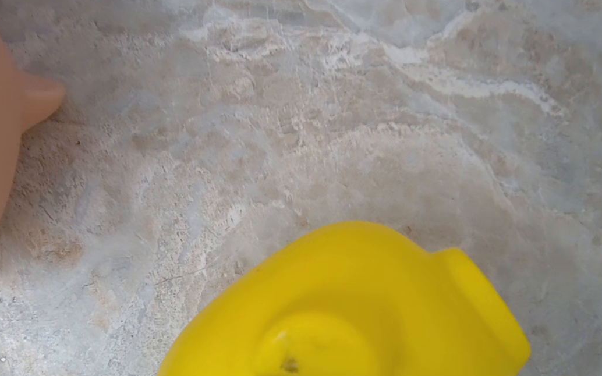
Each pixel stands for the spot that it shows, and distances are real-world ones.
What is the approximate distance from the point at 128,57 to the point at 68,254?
0.093 m

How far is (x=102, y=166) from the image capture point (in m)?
0.190

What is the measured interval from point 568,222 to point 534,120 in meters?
0.051

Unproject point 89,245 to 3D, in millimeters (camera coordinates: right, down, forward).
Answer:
(-102, 27, 183)

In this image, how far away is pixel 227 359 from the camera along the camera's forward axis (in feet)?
0.323

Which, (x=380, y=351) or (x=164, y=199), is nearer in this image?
(x=380, y=351)

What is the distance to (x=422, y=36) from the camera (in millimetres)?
210

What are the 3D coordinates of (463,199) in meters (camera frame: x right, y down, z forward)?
(0.081, 0.007, 0.199)

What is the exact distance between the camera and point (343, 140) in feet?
0.654

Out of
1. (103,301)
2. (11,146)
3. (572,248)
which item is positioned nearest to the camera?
(11,146)

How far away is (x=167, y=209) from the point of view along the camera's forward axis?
18.9 cm

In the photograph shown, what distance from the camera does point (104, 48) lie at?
0.199 meters

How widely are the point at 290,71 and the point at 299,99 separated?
1.4cm

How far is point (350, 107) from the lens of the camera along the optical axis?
0.663 feet

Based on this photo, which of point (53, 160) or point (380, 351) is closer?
point (380, 351)

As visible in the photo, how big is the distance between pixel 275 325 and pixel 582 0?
232 mm

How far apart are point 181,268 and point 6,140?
8.4 centimetres

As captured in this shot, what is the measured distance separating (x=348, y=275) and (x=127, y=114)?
0.464 ft

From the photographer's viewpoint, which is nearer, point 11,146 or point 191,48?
point 11,146

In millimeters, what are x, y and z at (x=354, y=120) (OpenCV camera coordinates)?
(26, -30, 201)

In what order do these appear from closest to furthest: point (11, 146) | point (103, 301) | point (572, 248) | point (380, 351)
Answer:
point (380, 351), point (11, 146), point (103, 301), point (572, 248)

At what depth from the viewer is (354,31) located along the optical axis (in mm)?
208

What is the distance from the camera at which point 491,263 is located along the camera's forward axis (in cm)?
19.5
